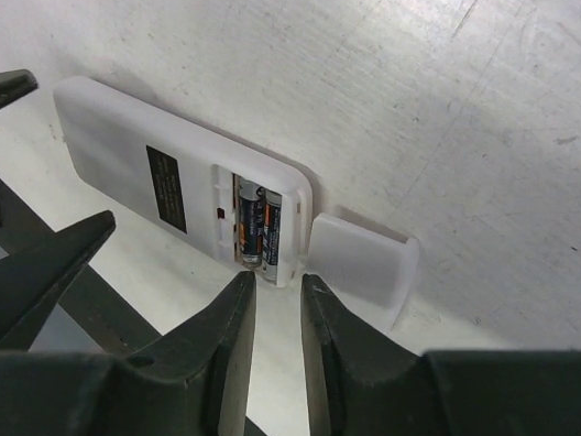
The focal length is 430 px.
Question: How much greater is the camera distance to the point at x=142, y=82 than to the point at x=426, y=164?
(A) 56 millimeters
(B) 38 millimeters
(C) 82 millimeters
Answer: A

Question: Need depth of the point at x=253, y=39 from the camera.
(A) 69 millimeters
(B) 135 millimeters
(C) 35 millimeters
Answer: B

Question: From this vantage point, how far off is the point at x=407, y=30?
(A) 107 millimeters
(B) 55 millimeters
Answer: A

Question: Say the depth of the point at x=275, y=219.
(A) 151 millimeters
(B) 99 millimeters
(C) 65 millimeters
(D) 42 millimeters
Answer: A

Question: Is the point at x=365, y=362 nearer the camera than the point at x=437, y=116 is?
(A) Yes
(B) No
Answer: A

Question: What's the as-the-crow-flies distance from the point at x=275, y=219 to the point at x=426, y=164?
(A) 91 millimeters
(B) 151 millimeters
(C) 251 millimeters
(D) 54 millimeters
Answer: D

